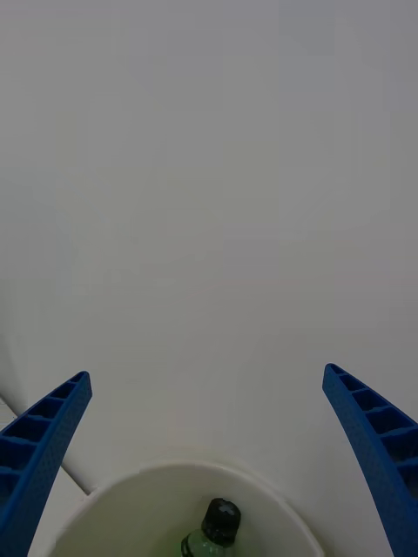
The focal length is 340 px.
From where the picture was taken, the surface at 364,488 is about 24.2 cm away.
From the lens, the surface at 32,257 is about 45.7 cm away.
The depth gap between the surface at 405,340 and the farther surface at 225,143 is 5.7 cm.
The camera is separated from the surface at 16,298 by 50.2 cm.
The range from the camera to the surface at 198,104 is 27.0 cm.
